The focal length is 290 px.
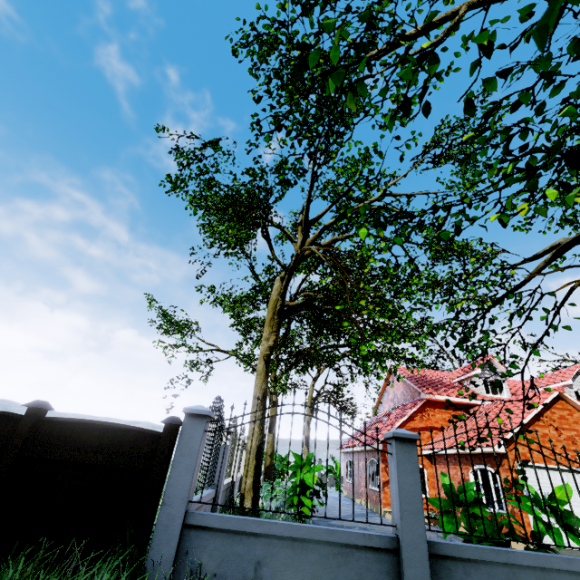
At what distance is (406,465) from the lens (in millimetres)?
4375

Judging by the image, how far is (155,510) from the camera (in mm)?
4051

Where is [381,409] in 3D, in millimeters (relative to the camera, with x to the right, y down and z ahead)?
(8117, 10620, 25844)

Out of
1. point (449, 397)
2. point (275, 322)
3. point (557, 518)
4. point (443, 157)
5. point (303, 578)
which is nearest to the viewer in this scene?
point (303, 578)

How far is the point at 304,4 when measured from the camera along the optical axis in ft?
8.04

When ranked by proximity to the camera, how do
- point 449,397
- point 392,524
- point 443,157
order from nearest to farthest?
point 392,524
point 443,157
point 449,397

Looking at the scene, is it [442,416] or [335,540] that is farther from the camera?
[442,416]

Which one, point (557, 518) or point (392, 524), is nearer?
point (392, 524)

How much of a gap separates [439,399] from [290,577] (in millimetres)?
16904

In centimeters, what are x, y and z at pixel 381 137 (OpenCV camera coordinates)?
(175, -291, 552)

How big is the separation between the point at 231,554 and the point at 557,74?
18.4 feet

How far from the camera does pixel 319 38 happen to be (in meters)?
2.92

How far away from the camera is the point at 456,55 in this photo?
580 centimetres

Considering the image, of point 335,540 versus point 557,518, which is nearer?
point 335,540

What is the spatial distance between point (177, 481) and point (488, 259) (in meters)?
5.69

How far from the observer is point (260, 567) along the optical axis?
3.80 meters

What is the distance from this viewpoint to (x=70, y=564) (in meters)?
3.72

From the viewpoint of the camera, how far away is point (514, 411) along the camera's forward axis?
43.3ft

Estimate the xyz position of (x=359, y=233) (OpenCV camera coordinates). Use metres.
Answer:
(0.40, -0.33, 1.68)

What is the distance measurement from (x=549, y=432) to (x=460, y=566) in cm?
1188

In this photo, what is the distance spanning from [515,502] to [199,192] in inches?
462

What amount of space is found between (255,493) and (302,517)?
208 centimetres

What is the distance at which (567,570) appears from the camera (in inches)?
156
